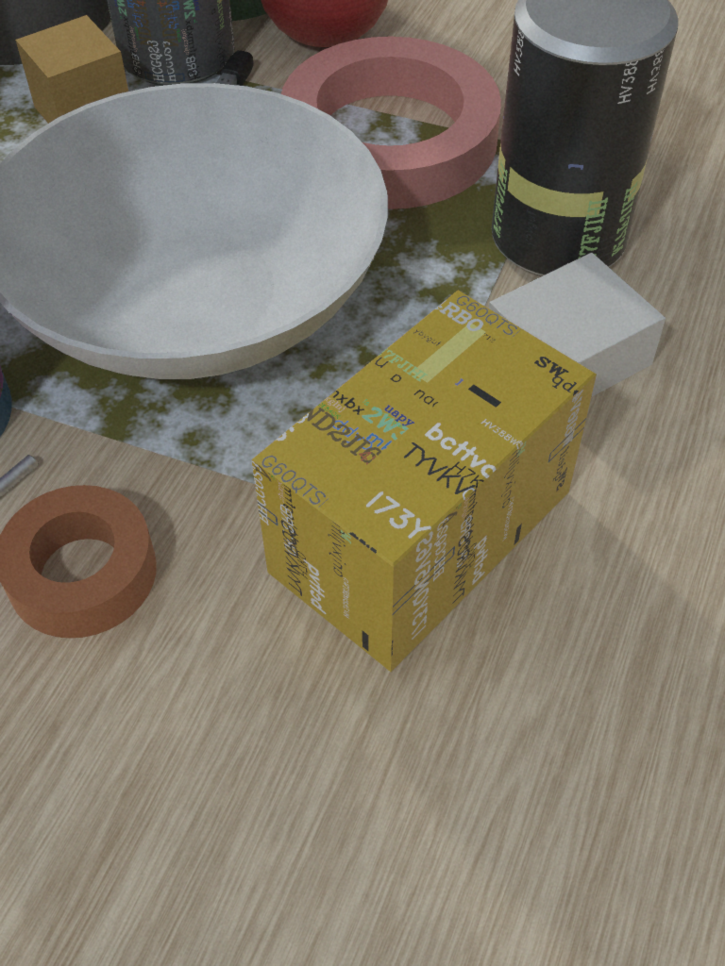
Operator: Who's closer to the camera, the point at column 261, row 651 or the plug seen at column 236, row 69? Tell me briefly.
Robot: It's the point at column 261, row 651.
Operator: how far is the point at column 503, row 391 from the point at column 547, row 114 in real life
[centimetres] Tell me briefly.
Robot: Roughly 14.0 centimetres.
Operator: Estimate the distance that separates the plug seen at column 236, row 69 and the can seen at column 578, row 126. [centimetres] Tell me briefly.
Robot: Somewhere around 23.6 centimetres.
